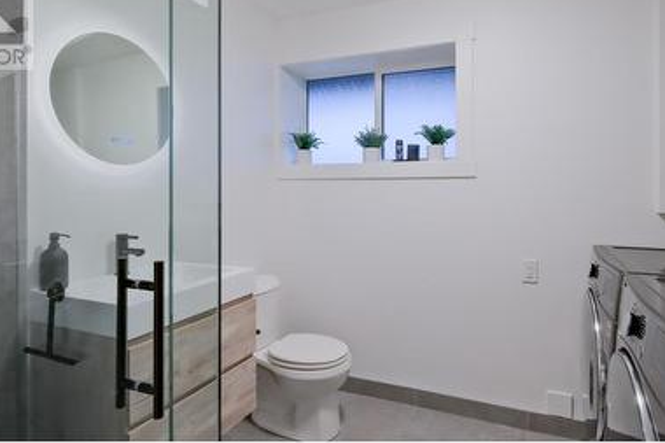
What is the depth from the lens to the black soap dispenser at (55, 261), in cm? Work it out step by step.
Opposite edges: (52, 232), (52, 288)
Physical size across the line of sight ≈ 18.9 cm
Size in pixels = 288 − 232 = 56 px
Focal length ≈ 380 px
Depth = focal length × physical size / size in pixels = 380 × 18.9 / 56 = 128.2 cm
